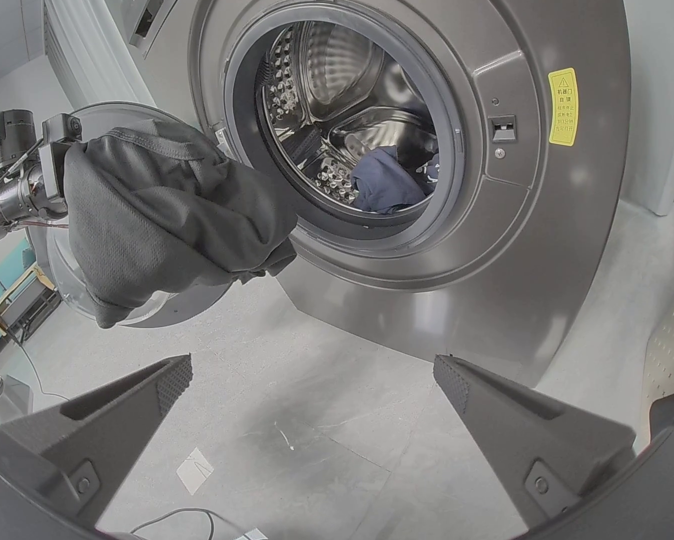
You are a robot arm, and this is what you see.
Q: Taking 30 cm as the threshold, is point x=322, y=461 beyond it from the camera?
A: yes
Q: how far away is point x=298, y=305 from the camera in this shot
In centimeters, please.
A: 72.5 cm
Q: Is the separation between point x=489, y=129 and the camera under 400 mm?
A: yes
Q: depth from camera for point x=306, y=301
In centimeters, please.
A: 66.0 cm
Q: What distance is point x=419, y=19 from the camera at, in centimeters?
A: 13.7 cm
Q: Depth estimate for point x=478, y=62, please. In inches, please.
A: 5.6 in
